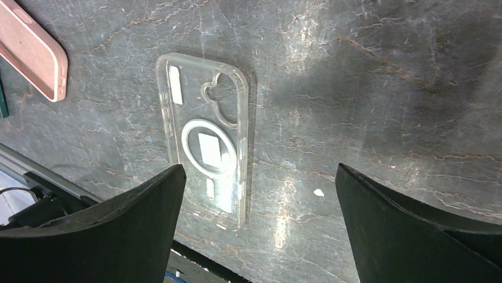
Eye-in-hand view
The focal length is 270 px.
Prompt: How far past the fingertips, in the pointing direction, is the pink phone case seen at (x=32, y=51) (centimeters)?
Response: Roughly 17.3 cm ahead of the tips.

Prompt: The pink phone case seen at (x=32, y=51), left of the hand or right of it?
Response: Hmm, left.

